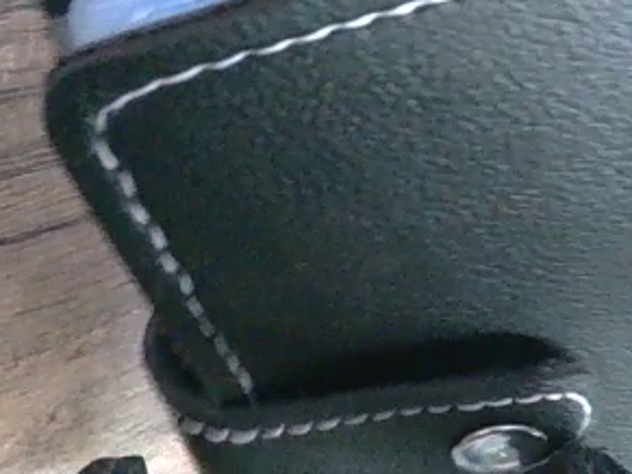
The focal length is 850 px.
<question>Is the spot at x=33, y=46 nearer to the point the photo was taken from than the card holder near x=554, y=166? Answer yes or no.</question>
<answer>no</answer>
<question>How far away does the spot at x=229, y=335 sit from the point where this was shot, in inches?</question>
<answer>3 inches</answer>
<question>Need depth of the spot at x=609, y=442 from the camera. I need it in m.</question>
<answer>0.09 meters</answer>
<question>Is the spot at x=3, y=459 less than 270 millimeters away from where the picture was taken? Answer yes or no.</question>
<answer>yes</answer>
